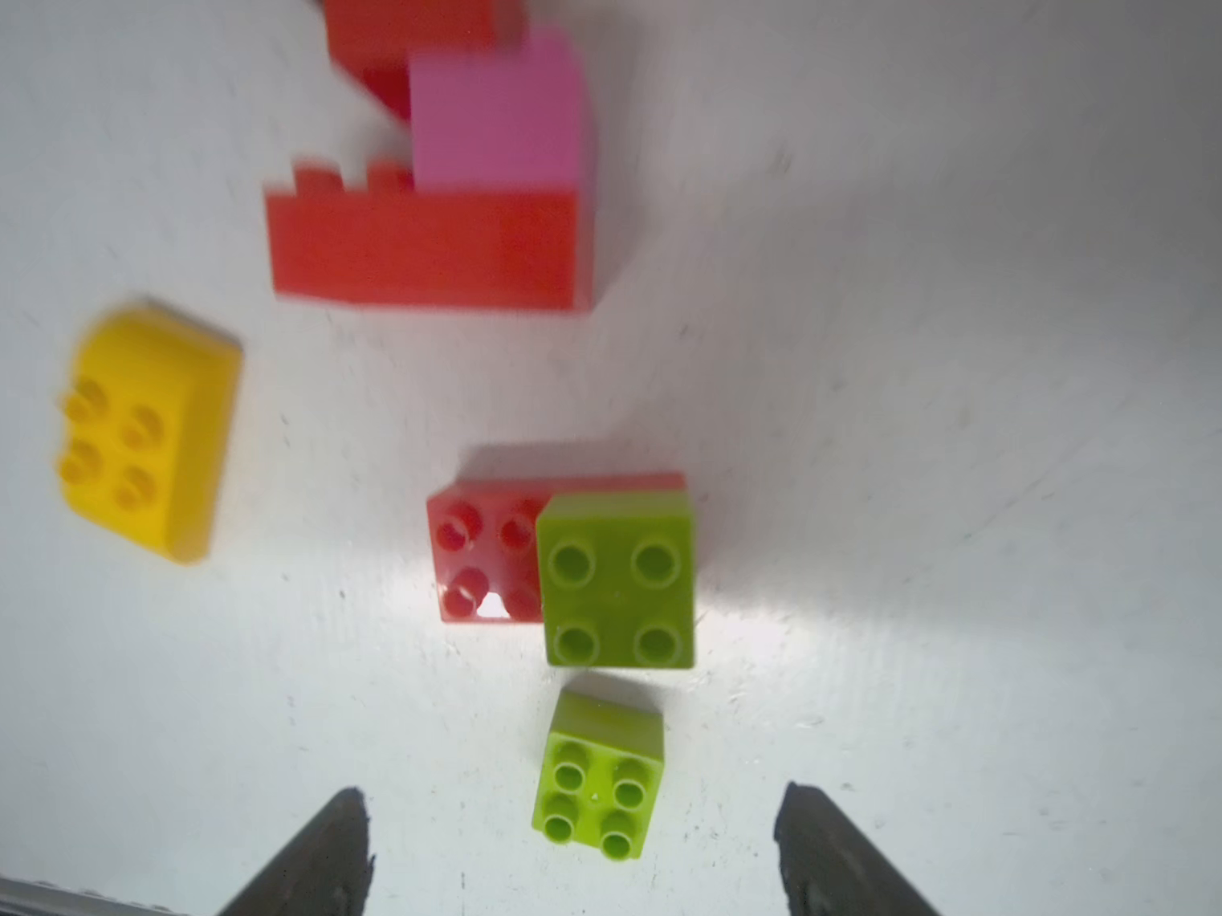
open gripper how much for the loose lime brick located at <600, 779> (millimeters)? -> 30 millimeters
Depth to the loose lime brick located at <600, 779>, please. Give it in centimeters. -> 14.4 centimeters
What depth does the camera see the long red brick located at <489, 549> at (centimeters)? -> 13.0 centimeters
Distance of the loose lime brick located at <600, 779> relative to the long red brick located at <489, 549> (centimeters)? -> 6.7 centimeters
